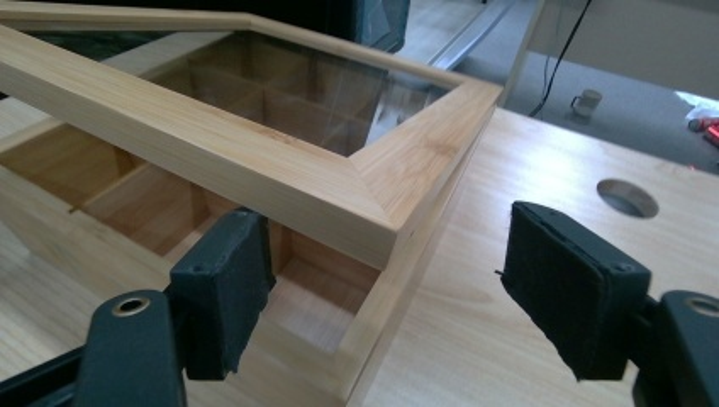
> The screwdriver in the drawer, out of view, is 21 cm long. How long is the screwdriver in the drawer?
The screwdriver in the drawer is 21 cm long.
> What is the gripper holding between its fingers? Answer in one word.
Nothing
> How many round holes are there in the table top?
There is one round hole in the table top.
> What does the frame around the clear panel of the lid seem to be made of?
Light-coloured wood
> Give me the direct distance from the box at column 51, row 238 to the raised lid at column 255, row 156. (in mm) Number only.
159
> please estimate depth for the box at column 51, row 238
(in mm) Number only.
176
